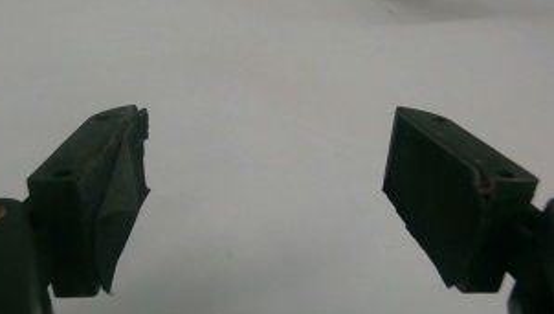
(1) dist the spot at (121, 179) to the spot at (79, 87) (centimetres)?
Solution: Roughly 12.4 centimetres in a straight line.
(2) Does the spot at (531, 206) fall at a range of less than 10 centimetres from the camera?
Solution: Yes
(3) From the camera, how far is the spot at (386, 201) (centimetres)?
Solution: Maybe 18.6 centimetres.
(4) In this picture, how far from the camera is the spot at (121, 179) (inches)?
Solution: Looks like 3.6 inches.
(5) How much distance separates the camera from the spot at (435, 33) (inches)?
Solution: Its depth is about 13.1 inches.
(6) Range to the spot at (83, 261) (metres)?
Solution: Maybe 0.076 metres.
